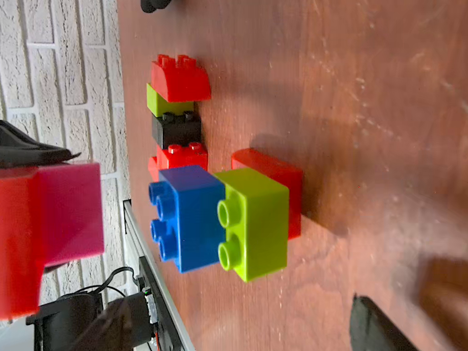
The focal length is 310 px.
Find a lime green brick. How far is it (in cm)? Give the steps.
Location: (253, 208)
Opposite edges: (222, 225), (287, 222)
Size in pixels = sqrt((287 - 222)^2 + (225 - 222)^2) = 65 px
Actual size ≈ 2.5 cm
Depth = focal length * actual size / size in pixels = 310 * 2.5 / 65 = 11.9 cm
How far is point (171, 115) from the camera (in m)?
0.234
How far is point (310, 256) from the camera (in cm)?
13.5
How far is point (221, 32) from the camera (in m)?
0.185
